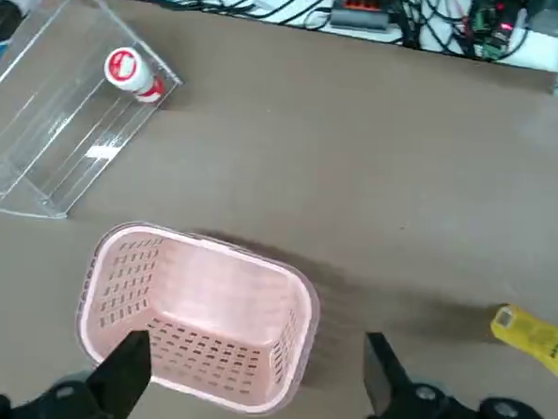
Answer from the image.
Query: I need to know: is pixel 168,234 over 100 centimeters from the camera?
Result: no
Query: How far is pixel 60,181 from me, looking through this camera? Answer in centimeters.
Result: 64.0
Query: Estimate depth: pixel 522,243. Answer in centimeters.
Result: 60.5
Query: Where along the depth axis is pixel 102,147, counting from the camera? Answer in centimeters.
Result: 63.7
Query: Let me know how far beyond pixel 390,378 pixel 349,178 sits along the viewing direction. Answer in centimeters.
Result: 51.5
Query: Measure the straight-line distance from pixel 349,178 to pixel 168,234. Answer in centimeters.
Result: 31.6
